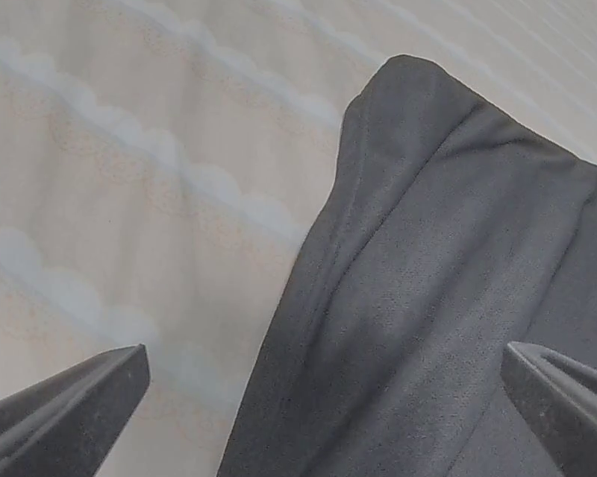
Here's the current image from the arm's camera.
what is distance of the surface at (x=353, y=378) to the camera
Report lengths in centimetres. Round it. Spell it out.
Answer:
Seventeen centimetres.
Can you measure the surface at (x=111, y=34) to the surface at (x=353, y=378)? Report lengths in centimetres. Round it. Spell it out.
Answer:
Twenty-two centimetres.
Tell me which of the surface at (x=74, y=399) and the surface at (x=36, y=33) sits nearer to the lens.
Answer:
The surface at (x=74, y=399).
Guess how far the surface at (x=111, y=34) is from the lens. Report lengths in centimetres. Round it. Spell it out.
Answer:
Nineteen centimetres.
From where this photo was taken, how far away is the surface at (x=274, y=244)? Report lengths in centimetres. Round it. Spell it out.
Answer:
Eighteen centimetres.
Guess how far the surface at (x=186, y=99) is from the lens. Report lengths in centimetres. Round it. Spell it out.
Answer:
Nineteen centimetres.
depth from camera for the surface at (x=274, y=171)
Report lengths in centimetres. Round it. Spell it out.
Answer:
Twenty centimetres.
